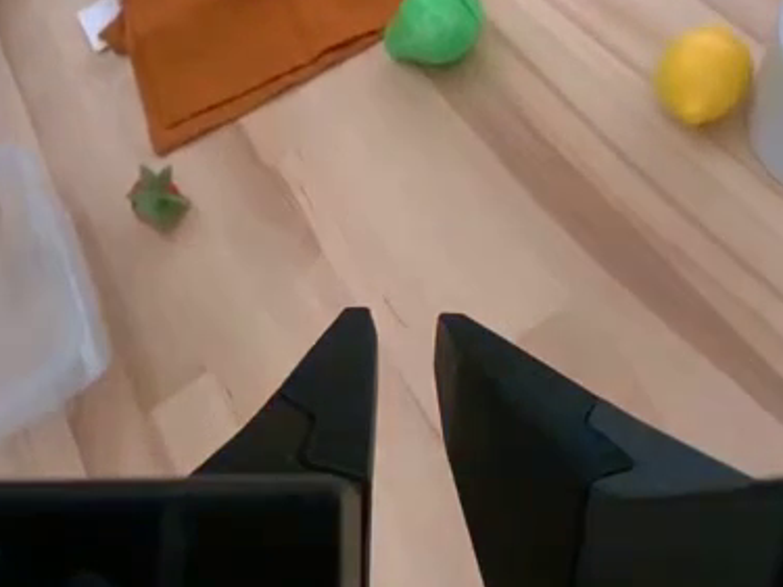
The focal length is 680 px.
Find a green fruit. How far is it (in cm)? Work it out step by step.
Position in the image: (431, 34)
Endpoints: (401, 5), (474, 42)
Size in the image = sqrt((474 - 401)^2 + (42 - 5)^2) = 82 px
Actual size ≈ 4.7 cm
Depth = focal length * actual size / size in the image = 680 * 4.7 / 82 = 39.0 cm
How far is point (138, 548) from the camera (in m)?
0.036
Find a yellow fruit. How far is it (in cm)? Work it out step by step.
Position in the image: (704, 69)
Endpoints: (672, 43), (734, 105)
Size in the image = sqrt((734 - 672)^2 + (105 - 43)^2) = 88 px
Actual size ≈ 4.2 cm
Depth = focal length * actual size / size in the image = 680 * 4.2 / 88 = 32.5 cm
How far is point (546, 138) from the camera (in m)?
0.379
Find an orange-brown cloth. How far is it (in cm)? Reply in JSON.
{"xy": [228, 38], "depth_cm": 48.6}
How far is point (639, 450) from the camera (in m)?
0.064
